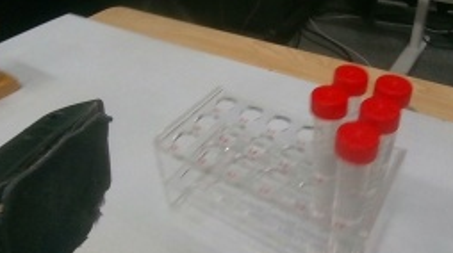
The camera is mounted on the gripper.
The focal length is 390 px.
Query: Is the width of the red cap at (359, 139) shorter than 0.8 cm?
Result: no
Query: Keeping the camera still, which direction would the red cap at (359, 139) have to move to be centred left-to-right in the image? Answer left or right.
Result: left
